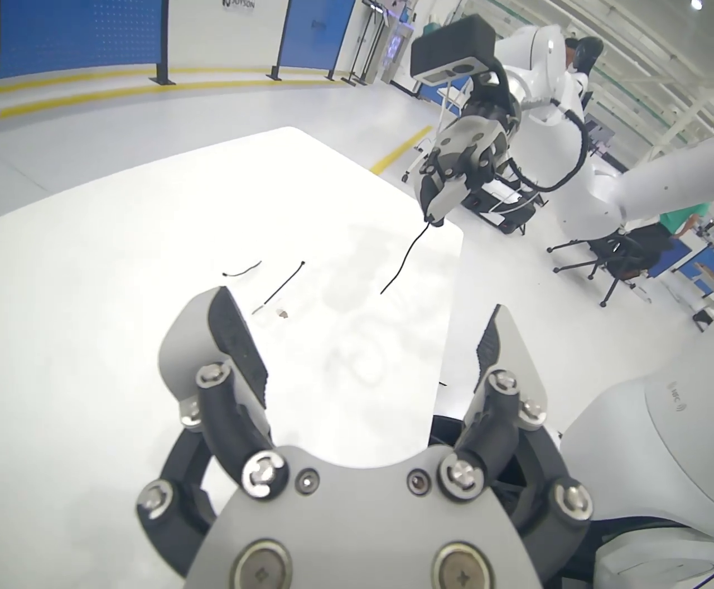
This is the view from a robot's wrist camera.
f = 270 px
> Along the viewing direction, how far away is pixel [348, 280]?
449 mm
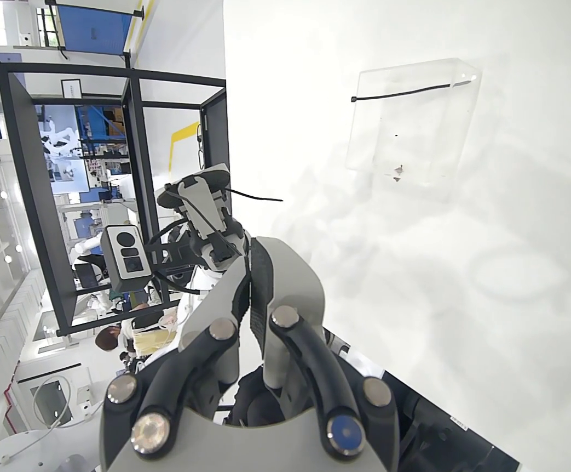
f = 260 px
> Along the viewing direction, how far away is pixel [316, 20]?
342 mm
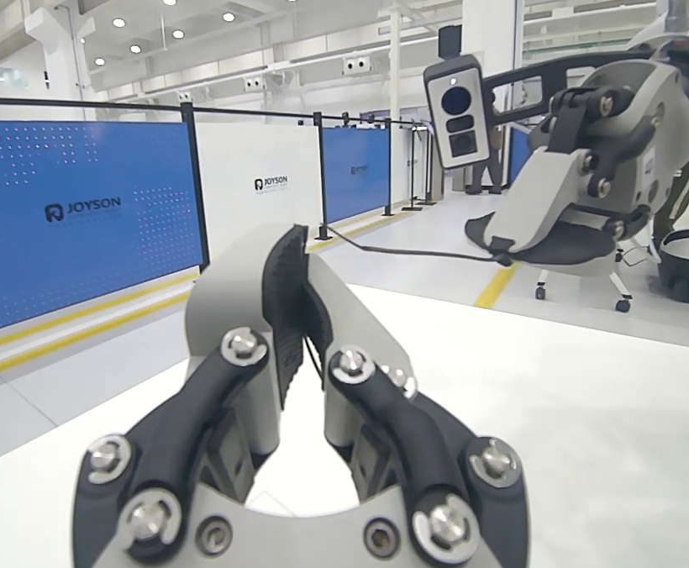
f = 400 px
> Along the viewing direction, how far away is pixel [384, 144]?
4216 mm
